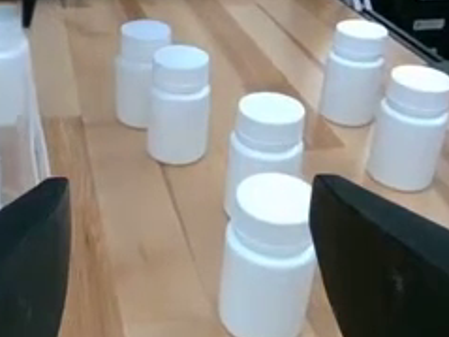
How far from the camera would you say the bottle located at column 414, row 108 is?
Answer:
~35.4 centimetres
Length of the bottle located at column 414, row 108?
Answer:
~7.8 centimetres
